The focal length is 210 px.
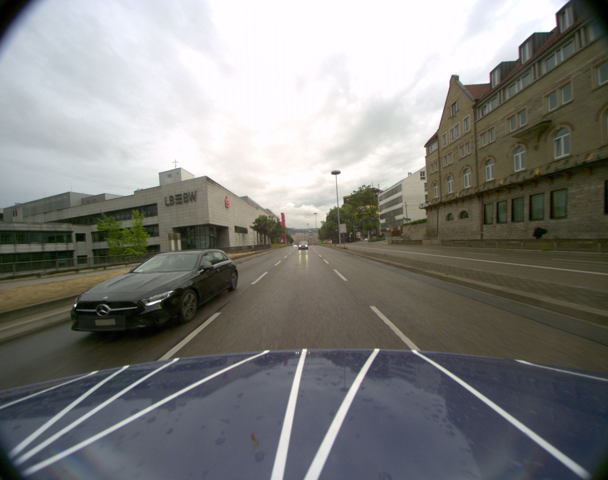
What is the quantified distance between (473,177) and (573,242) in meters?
15.3

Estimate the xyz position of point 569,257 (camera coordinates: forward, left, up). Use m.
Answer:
(12.63, -15.66, -0.90)

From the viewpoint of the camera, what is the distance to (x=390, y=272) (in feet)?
32.9

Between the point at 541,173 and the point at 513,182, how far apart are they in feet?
7.97

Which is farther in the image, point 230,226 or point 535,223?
point 230,226

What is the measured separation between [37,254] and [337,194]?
52.0m

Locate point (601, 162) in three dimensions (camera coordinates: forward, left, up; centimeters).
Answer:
(1412, -1962, 528)

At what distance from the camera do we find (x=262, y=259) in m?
19.6

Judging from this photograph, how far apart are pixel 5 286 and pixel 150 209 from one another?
34.3 m

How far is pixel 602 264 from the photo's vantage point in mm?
9786

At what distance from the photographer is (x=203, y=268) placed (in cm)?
550

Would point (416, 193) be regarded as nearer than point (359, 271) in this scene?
No

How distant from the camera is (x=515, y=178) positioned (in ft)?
68.0

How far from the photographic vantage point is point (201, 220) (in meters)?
34.1

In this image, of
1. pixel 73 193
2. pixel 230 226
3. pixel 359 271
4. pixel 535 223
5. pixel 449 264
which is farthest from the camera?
pixel 73 193

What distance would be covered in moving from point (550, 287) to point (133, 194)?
2066 inches

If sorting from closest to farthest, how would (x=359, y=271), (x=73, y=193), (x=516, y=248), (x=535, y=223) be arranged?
(x=359, y=271)
(x=516, y=248)
(x=535, y=223)
(x=73, y=193)

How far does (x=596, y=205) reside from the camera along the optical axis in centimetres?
1494

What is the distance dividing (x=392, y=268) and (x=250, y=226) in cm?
5057

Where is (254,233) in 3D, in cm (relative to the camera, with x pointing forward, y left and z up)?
(6245, 1476, 263)

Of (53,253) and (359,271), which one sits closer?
(359,271)

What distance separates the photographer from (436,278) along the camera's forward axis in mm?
7554

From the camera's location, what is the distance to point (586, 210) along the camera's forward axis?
15539 mm
